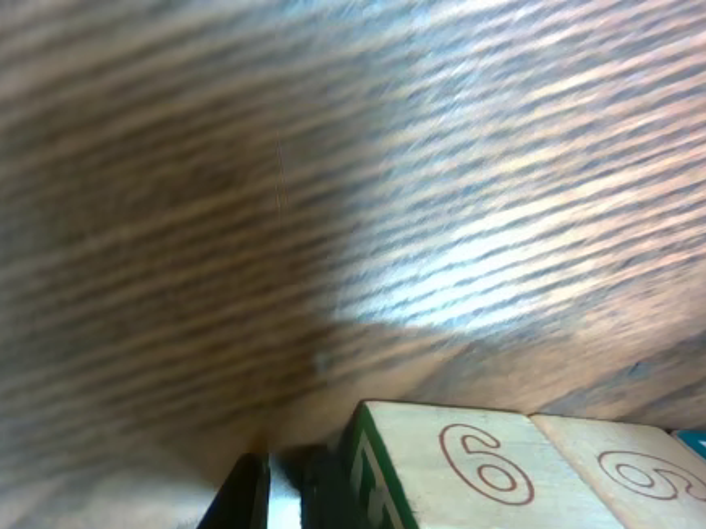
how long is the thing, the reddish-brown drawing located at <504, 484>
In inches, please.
About 0.6 in.
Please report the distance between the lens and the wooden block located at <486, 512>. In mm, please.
About 71 mm.
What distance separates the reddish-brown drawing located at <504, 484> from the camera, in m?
About 0.076 m.
